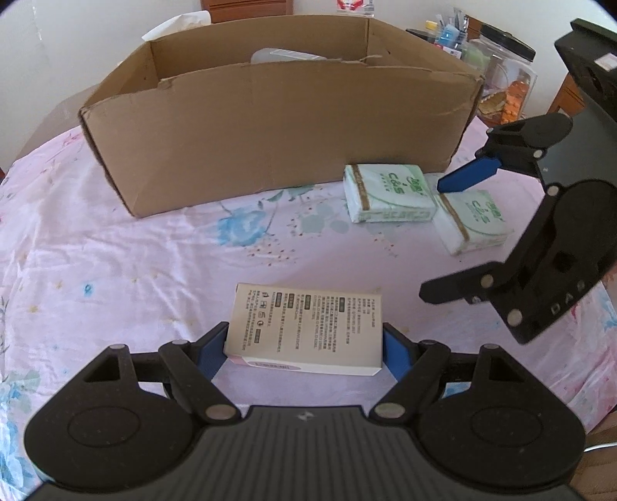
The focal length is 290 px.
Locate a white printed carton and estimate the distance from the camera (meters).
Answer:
(307,332), 0.135 meters

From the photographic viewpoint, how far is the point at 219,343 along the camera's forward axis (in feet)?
0.414

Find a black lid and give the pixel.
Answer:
(508, 42)

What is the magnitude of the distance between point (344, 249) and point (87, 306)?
19.3 cm

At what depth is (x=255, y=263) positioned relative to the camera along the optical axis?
188 millimetres

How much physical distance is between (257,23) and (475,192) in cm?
31.1

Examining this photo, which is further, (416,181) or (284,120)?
(416,181)

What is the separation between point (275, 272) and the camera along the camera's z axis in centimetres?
18.5

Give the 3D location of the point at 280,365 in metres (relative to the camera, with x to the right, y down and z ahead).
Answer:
(-0.011, 0.051, 0.130)

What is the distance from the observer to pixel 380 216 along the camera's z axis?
201 mm

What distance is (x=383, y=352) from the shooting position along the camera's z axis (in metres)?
0.132

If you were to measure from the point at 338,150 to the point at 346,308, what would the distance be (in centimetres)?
12.1

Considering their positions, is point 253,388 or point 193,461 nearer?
point 193,461

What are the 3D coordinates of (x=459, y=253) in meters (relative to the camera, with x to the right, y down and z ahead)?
(0.118, -0.004, 0.194)

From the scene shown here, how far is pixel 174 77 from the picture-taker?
0.407ft

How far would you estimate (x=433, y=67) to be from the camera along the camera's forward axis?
0.694 ft

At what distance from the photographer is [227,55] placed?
285mm

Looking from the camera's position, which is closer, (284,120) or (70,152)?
(284,120)

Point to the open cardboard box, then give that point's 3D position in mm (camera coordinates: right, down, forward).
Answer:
[278,127], at (-17, -85, 172)

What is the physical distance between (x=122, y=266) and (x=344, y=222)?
0.170 metres
